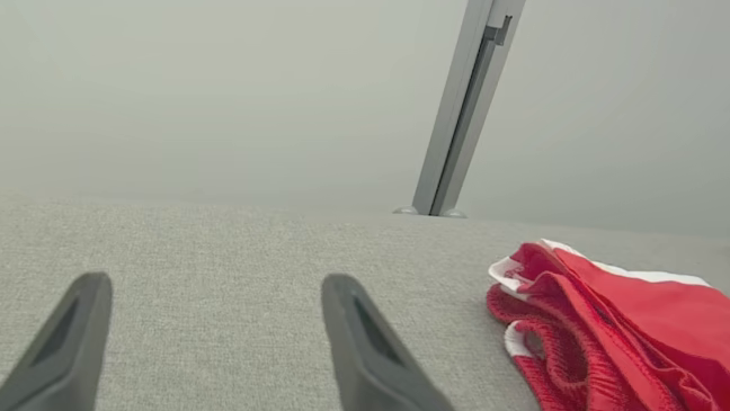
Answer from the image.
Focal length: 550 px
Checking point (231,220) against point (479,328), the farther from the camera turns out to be point (231,220).
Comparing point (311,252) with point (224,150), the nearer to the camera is point (311,252).
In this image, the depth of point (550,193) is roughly 87 centimeters.
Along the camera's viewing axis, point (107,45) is 65 centimeters out.
